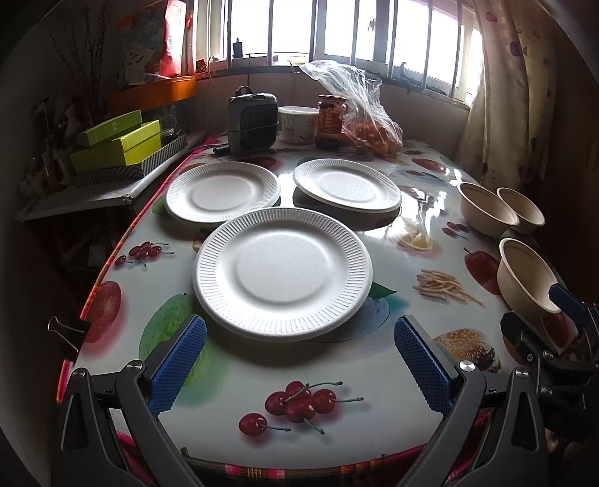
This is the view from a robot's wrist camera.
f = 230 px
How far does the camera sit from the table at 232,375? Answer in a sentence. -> The table at 232,375 has a depth from the camera of 0.147 m.
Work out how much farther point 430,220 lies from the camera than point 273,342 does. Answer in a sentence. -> Depth-wise, point 430,220 exceeds point 273,342 by 0.137 m.
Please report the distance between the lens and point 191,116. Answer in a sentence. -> Looking through the camera, point 191,116 is about 0.644 m away.
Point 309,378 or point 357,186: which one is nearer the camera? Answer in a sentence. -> Of point 309,378 and point 357,186, the lower depth value goes to point 309,378.
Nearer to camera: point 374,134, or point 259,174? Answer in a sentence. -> Of point 374,134 and point 259,174, the lower depth value goes to point 259,174.
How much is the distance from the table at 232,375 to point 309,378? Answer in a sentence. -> The estimated distance from point 309,378 to the table at 232,375 is 0.057 m.
